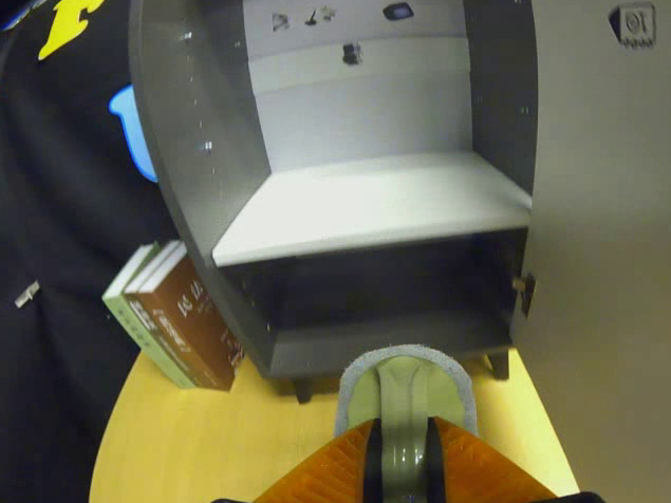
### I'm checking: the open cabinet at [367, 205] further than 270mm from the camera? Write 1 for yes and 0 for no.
1

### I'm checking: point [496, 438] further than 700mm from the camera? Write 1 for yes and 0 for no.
0

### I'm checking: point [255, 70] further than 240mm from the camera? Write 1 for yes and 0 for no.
1

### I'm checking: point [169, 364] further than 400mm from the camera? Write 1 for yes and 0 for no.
1

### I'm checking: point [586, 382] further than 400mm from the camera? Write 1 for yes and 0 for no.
0

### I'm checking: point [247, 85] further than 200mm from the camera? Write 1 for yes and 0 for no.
1

